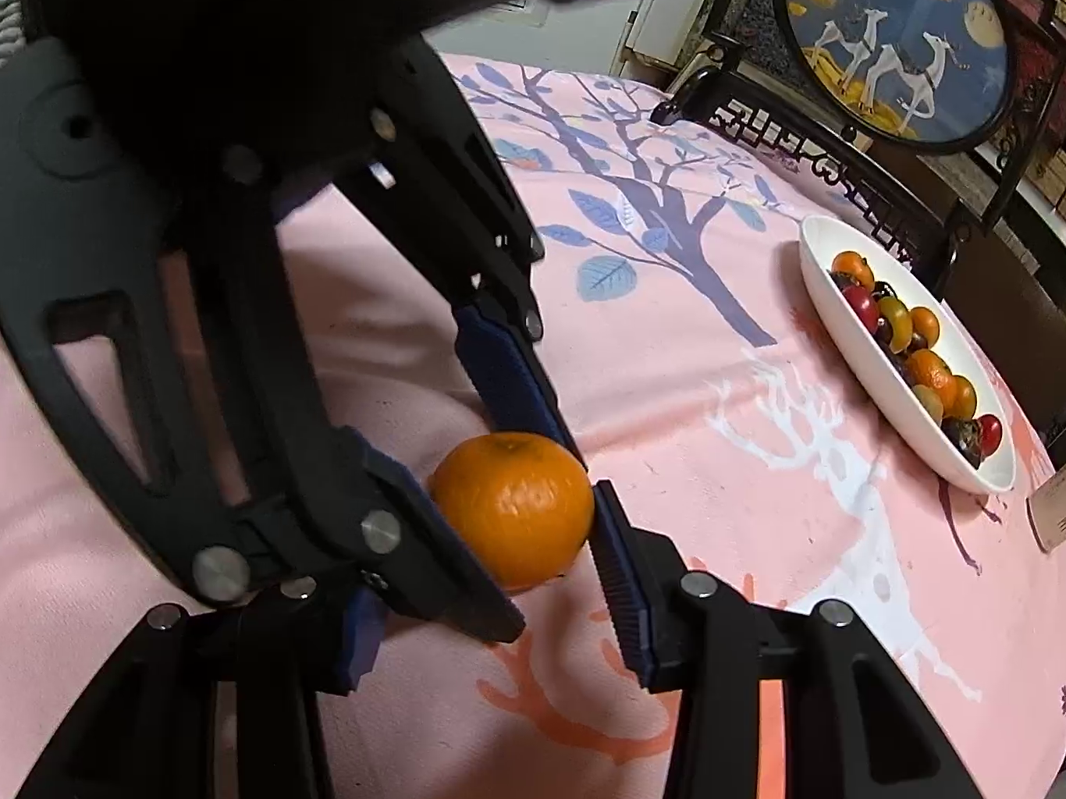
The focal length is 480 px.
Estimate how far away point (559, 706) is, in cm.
9.8
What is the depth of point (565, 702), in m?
0.100
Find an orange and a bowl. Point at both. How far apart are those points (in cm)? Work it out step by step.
Orange: at (517, 495), depth ~ 10.2 cm
Bowl: at (826, 235), depth ~ 31.0 cm
Offset across the image ~ 29.2 cm
Depth offset = 31.0 - 10.2 = 20.8 cm
Distance = sqrt(offset across the image**2 + depth offset**2) = sqrt(29.2**2 + 20.8**2) = 35.9 cm
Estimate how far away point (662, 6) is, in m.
1.104
